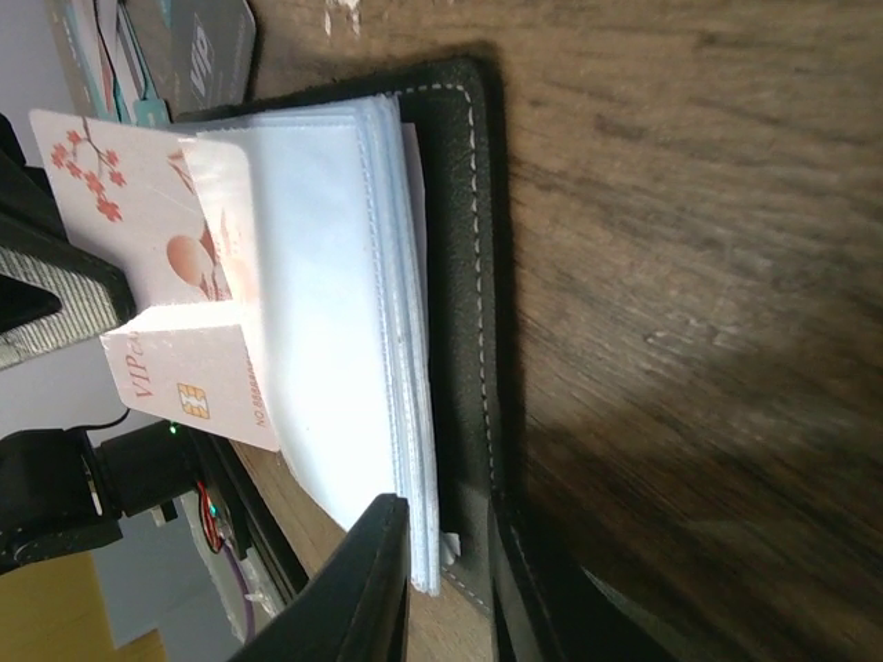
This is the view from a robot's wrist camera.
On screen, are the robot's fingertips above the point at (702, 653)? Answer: Yes.
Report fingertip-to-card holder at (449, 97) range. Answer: I estimate 7 centimetres.
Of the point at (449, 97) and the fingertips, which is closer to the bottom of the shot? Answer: The fingertips are nearer the bottom of the shot than the point at (449, 97).
